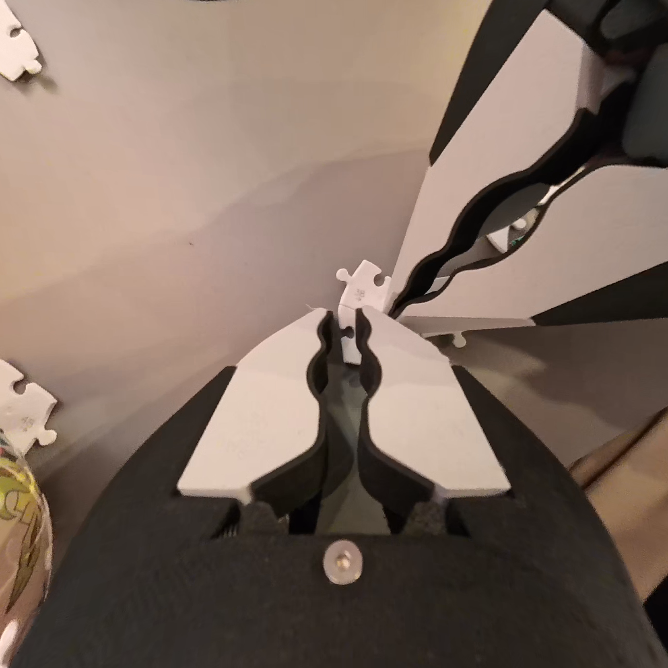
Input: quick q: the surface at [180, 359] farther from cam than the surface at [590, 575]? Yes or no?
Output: Yes
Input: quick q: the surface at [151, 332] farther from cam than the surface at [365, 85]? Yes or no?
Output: No
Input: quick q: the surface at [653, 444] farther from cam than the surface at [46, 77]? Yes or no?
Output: Yes
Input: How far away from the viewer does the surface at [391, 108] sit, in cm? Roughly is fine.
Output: 16 cm
